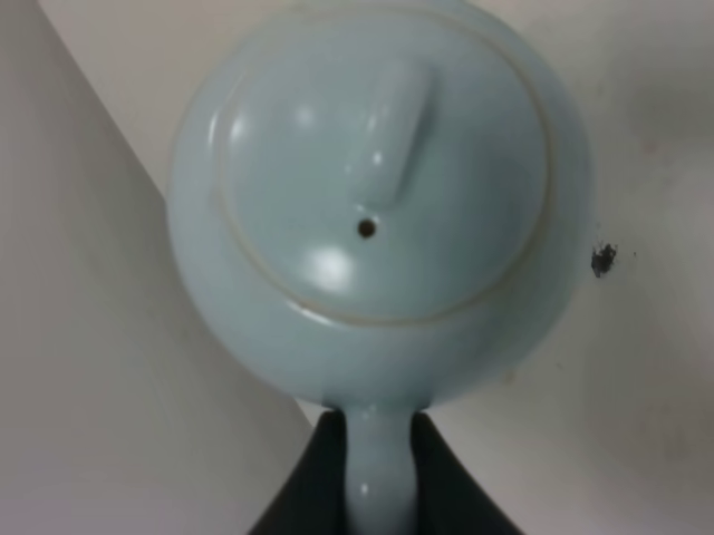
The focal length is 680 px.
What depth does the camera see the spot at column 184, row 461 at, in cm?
It's about 34.8 centimetres away.
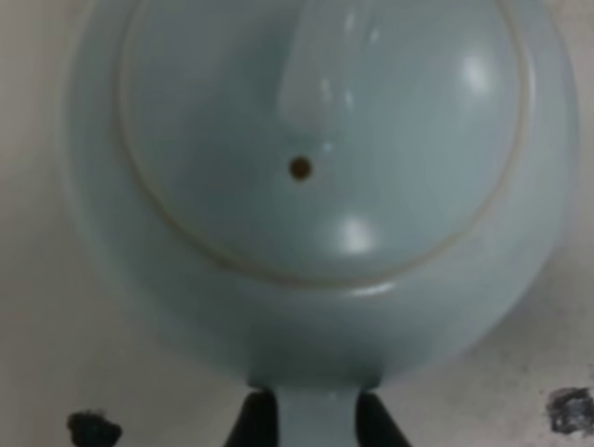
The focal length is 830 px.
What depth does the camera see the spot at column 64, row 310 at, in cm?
It's about 19.4 centimetres away.
